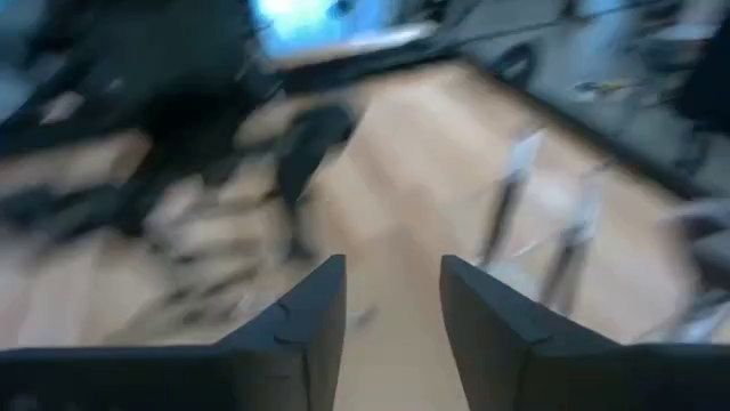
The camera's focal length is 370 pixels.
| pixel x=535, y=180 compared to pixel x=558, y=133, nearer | Pixel x=535, y=180 |
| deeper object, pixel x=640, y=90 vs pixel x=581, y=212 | Pixel x=640, y=90 |
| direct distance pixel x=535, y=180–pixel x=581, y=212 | 0.055 m |
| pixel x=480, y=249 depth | 0.320 m |
